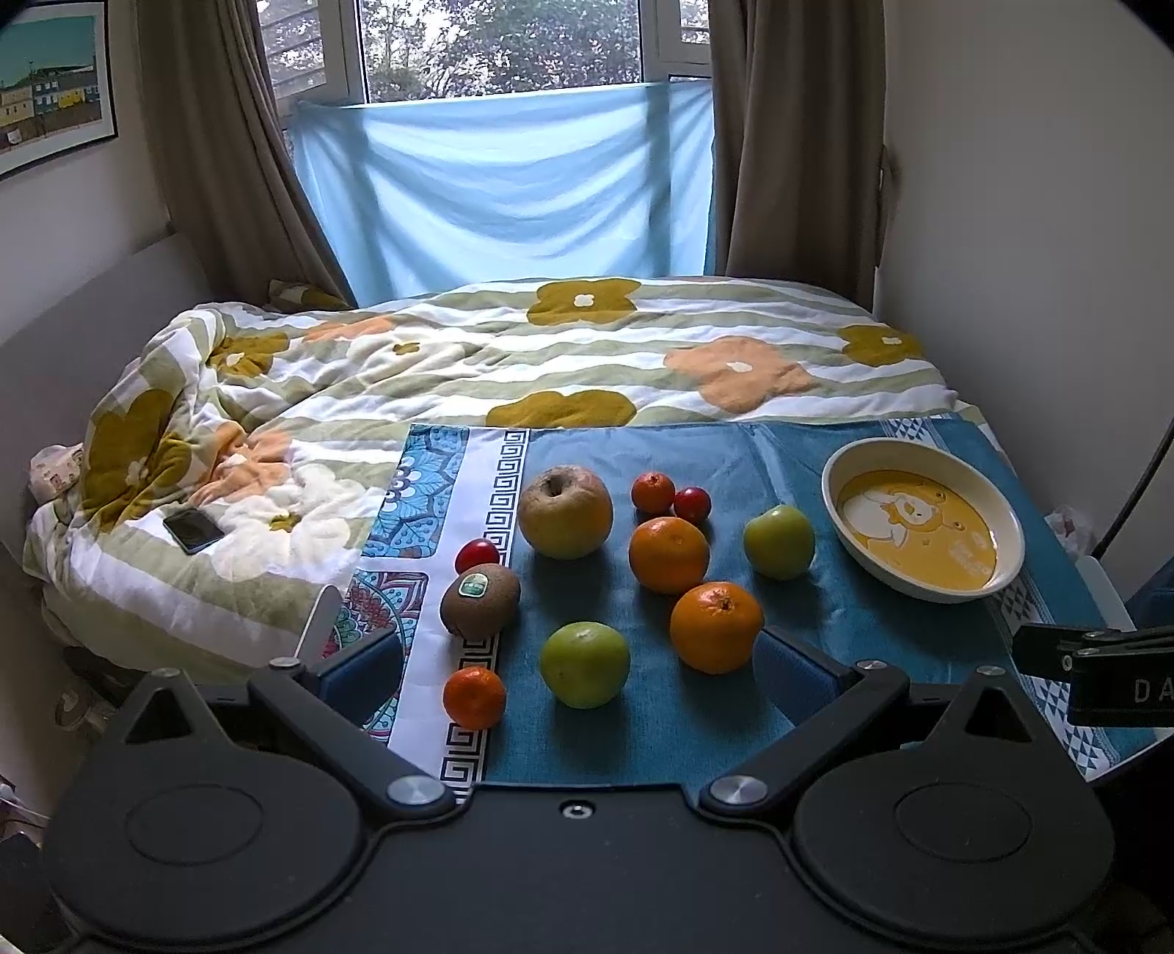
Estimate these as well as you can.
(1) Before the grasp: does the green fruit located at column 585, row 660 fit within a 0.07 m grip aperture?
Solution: yes
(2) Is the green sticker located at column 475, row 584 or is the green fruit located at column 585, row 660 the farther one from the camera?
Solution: the green sticker
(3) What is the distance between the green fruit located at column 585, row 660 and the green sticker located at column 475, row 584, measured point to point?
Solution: 0.098 m
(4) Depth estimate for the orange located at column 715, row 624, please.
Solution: 0.318 m
